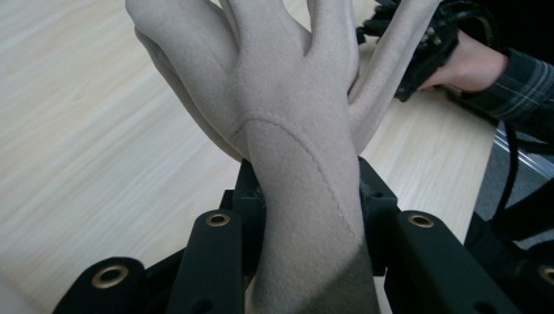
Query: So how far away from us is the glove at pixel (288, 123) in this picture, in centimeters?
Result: 8.6 cm
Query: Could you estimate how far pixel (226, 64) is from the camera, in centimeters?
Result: 9.9 cm
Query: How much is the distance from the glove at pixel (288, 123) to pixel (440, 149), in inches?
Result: 13.2 in
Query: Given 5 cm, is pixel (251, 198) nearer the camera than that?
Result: no
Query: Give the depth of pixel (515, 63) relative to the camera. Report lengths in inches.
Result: 12.8 in
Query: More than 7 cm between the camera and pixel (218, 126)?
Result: yes
